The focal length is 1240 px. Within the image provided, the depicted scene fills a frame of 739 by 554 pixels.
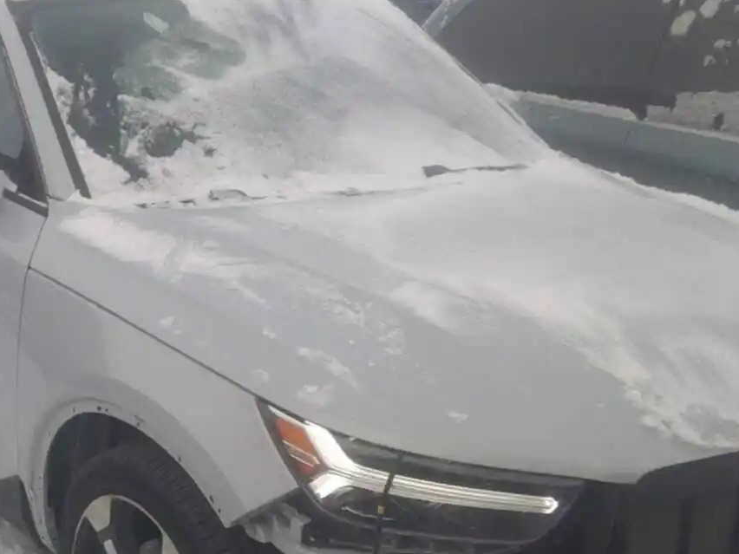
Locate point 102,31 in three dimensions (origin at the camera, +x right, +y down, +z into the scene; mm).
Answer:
(-712, -655, 3306)

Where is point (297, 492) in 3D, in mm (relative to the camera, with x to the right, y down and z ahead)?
(-128, 383, 2183)

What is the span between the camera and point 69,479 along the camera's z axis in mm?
2827

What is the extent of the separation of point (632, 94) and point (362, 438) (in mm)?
2788

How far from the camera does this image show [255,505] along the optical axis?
223cm

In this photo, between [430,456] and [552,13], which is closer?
[430,456]

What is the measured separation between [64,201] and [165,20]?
780 mm

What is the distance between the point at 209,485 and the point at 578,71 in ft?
9.71

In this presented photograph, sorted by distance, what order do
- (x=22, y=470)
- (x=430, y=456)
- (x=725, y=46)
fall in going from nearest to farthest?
(x=430, y=456)
(x=22, y=470)
(x=725, y=46)

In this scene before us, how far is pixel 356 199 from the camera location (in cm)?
309

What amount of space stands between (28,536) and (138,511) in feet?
3.32

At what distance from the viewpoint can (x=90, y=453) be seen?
9.07 feet

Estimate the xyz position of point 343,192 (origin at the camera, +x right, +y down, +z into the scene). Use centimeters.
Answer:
(-7, -21, 313)

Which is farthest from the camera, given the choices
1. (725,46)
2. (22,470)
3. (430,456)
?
(725,46)

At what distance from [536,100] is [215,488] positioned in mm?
2977

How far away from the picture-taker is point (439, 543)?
217cm

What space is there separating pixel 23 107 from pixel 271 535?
1.41m

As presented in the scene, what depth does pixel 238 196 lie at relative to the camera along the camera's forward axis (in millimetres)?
2999

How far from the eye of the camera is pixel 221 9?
3.58 meters

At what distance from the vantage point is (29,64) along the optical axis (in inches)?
123

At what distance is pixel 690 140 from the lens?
4399mm

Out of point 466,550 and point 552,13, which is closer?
point 466,550
